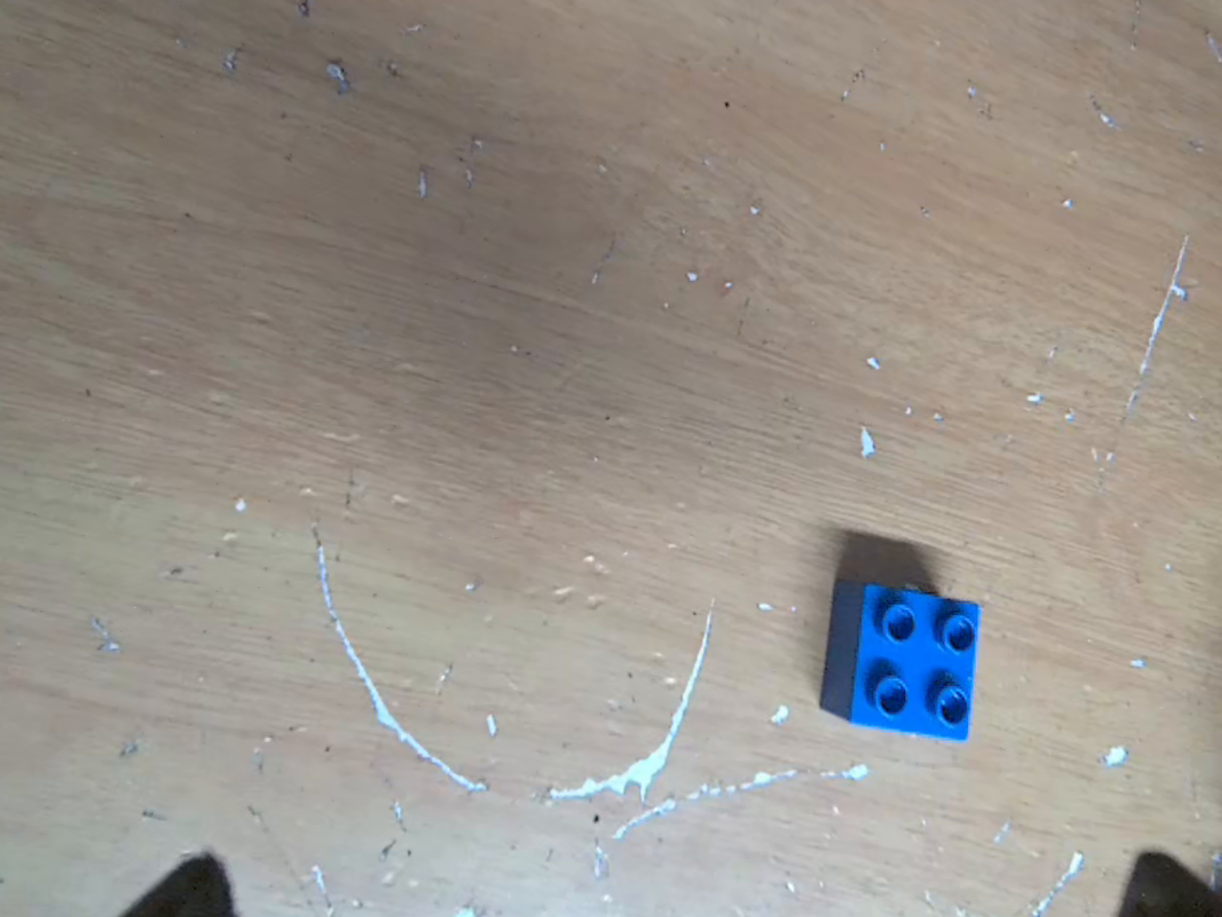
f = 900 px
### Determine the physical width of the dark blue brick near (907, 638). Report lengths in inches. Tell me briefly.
About 1.4 inches across.

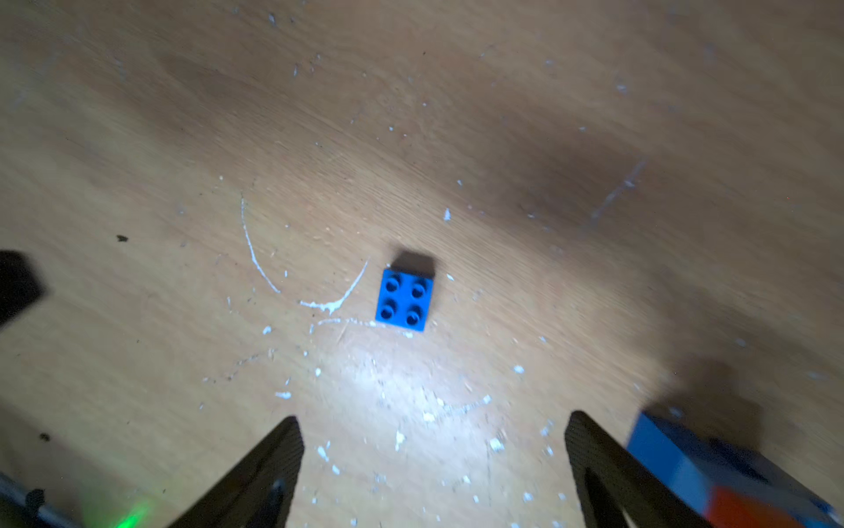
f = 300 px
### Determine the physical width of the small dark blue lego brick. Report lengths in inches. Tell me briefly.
About 1.2 inches across.

